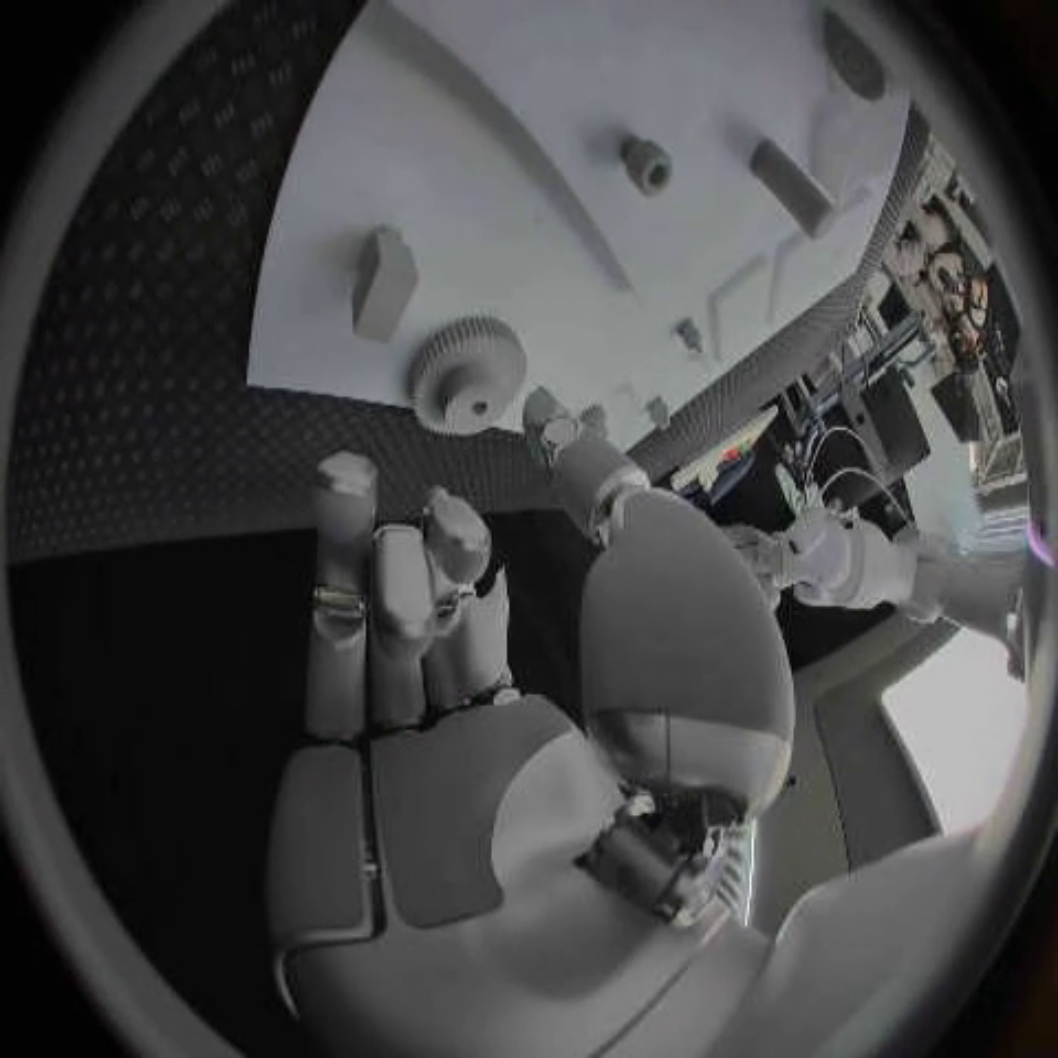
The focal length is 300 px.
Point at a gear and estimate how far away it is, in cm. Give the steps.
Pixel: (466, 371)
Opposite edges: (422, 421), (512, 330)
Span in the image = √((512 − 422)² + (421 − 330)²) = 128 px
Physical span ≈ 5.6 cm
Distance = focal length × physical span / span in the image = 300 × 5.6 / 128 = 13.1 cm
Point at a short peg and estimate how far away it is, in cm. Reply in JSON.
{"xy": [386, 278], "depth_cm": 6.3}
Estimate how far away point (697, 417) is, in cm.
39.8
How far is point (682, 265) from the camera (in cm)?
12.4
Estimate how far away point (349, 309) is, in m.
0.087
